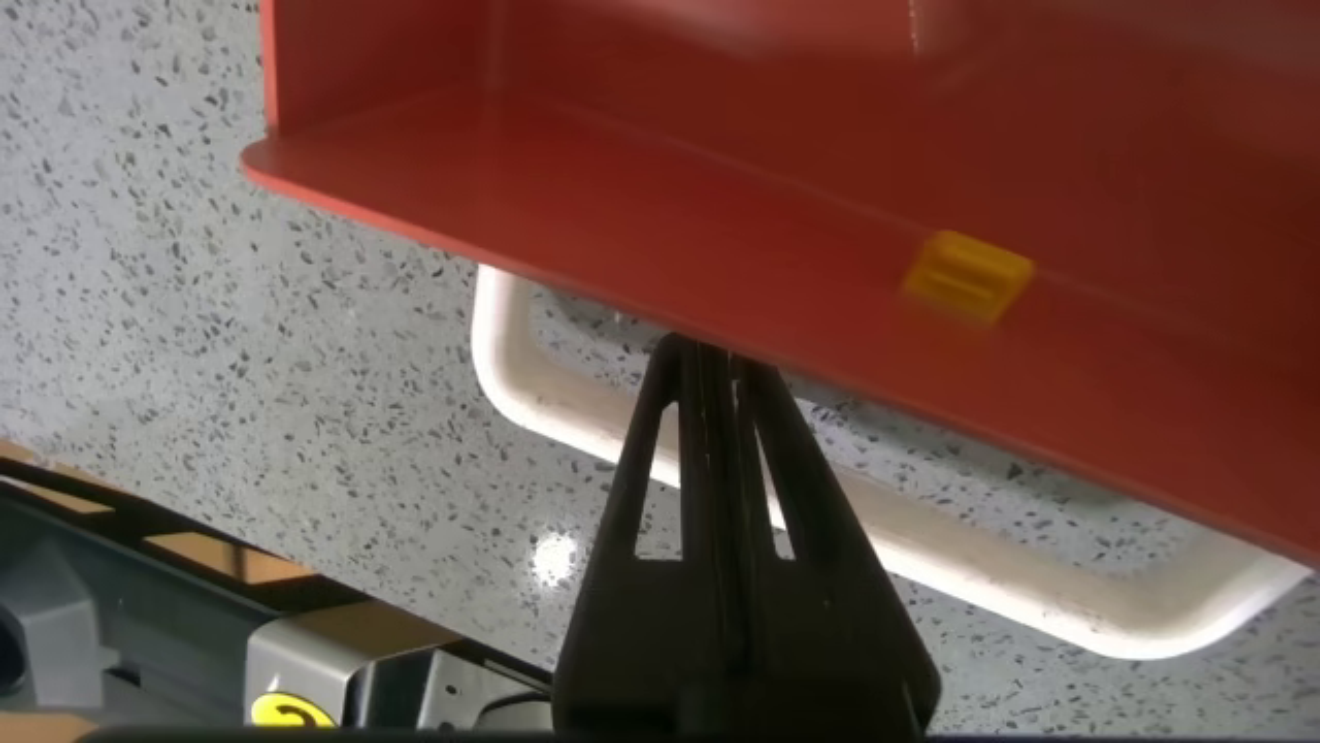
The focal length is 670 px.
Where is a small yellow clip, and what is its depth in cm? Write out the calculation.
Pixel: (955, 277)
Edges: (956, 310), (981, 242)
Size in pixels = √((981 − 956)² + (310 − 242)²) = 72 px
Real size ≈ 1.1 cm
Distance = focal length × real size / size in pixels = 670 × 1.1 / 72 = 10.2 cm
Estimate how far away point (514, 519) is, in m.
0.198
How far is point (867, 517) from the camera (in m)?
0.133
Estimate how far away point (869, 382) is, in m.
0.078
